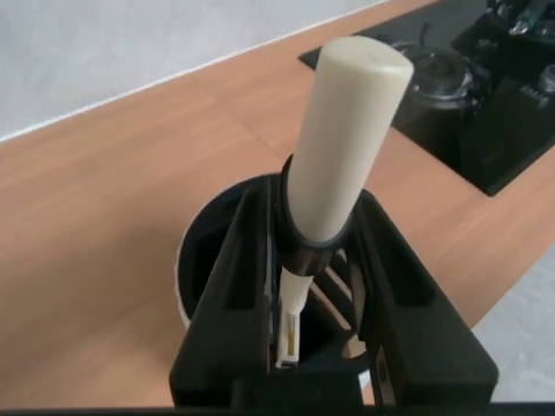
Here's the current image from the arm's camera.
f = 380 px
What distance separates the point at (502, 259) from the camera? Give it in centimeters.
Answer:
45.4 centimeters
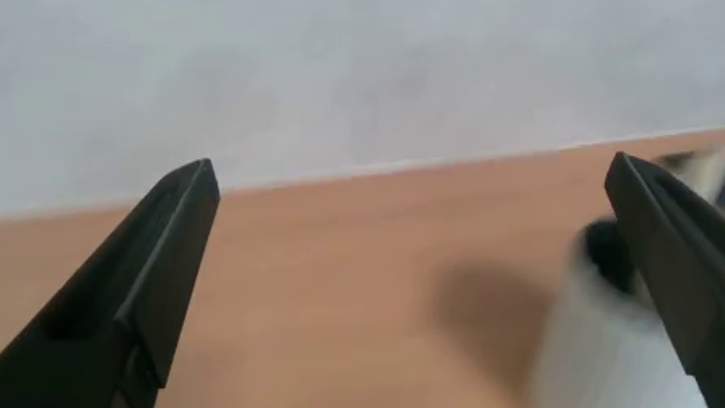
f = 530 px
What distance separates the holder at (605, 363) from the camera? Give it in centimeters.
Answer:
44.8 centimeters
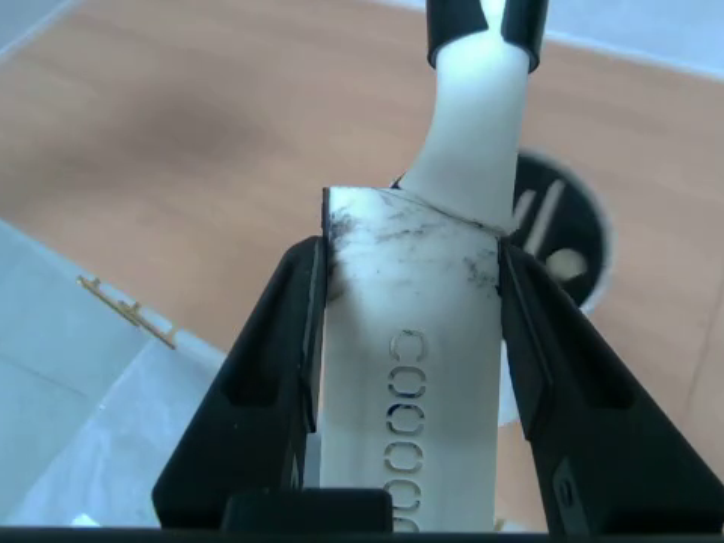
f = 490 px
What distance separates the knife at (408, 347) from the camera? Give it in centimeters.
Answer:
12.3 centimeters
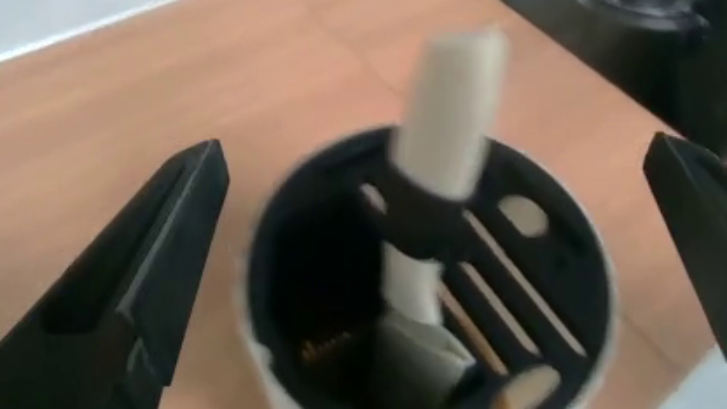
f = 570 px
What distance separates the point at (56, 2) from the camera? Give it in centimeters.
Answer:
59.7 centimeters
